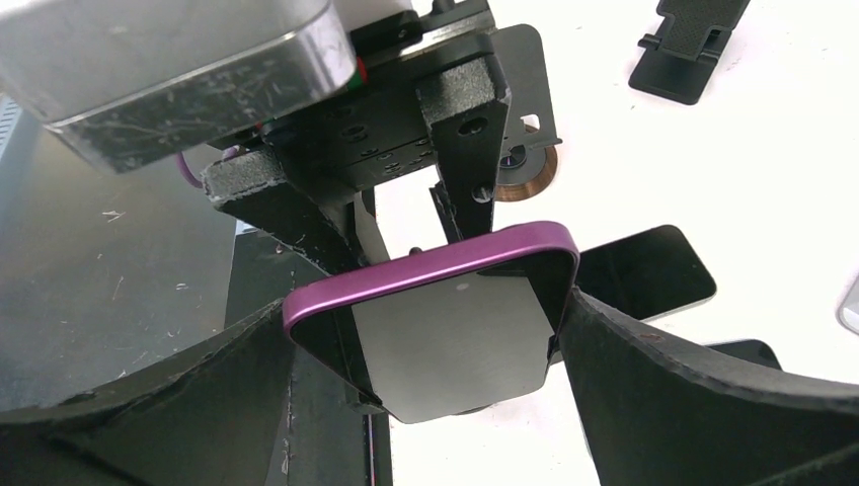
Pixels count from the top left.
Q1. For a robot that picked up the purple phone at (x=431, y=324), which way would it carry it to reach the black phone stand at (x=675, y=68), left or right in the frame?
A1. Right

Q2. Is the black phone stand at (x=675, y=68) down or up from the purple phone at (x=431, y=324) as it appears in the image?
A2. Up

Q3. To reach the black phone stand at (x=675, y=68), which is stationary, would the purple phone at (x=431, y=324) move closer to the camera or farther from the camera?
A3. Farther

